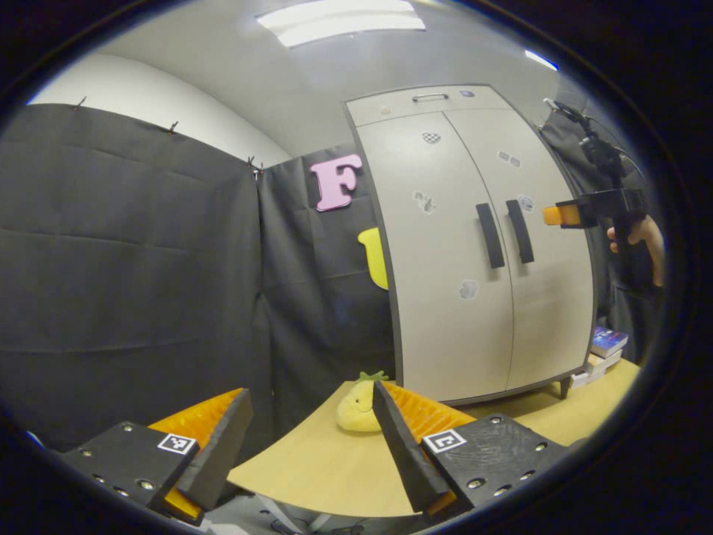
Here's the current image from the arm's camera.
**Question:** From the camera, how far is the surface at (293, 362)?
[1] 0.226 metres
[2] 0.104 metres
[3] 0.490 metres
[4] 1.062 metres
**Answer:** [4]

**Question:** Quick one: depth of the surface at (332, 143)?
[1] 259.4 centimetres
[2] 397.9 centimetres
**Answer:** [1]

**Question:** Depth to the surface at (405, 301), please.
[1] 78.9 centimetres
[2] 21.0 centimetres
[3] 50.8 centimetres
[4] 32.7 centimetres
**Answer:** [3]

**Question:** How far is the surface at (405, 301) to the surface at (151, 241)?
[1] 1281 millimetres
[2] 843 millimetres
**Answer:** [2]

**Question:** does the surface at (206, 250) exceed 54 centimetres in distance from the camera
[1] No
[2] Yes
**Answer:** [2]

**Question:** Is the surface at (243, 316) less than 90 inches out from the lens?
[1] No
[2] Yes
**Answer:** [2]

